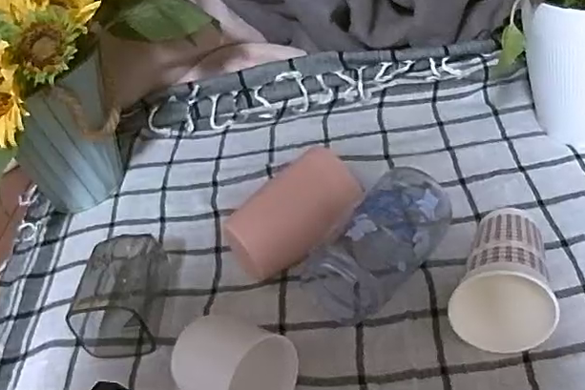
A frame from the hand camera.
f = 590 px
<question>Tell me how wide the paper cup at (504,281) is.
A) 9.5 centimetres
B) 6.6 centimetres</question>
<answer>B</answer>
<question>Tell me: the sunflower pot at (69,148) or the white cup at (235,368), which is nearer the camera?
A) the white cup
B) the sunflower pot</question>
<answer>A</answer>
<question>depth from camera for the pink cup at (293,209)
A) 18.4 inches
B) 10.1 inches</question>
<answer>A</answer>
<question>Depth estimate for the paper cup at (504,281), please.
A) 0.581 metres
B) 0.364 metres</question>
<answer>B</answer>
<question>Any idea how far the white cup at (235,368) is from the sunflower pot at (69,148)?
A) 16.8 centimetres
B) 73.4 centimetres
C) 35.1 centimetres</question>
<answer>C</answer>
